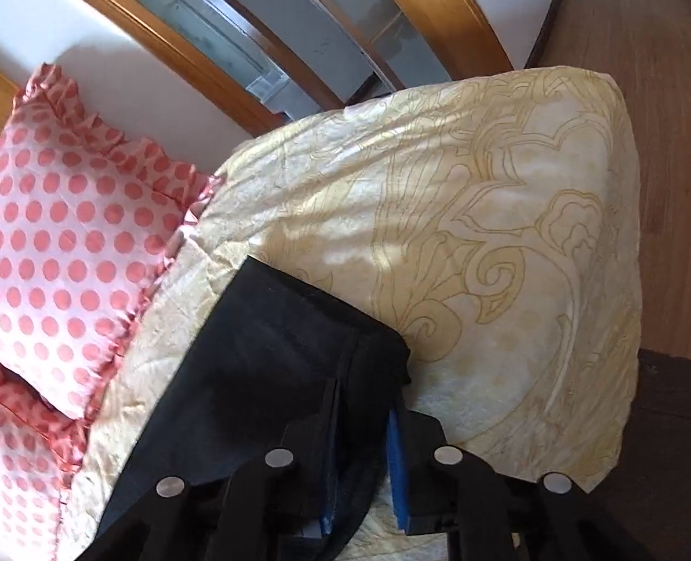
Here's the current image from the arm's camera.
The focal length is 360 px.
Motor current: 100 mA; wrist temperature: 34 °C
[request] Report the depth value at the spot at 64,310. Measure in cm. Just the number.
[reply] 36.2
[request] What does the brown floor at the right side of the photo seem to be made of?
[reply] The floor seems to be made of wood.
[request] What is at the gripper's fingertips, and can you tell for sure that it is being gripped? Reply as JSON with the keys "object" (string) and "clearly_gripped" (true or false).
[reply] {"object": "black cloth item", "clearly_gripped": false}
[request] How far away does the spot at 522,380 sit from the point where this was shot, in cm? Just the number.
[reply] 10.6
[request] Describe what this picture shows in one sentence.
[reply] A black gripper reaches toward a dark folded cloth item lying on a cushioned surface with a pale yellow swirling floral cover, beside pink ruffled cushions with polka dots.
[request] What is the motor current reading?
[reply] The motor current is 100 mA.
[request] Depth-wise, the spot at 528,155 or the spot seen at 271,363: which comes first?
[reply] spot at 528,155
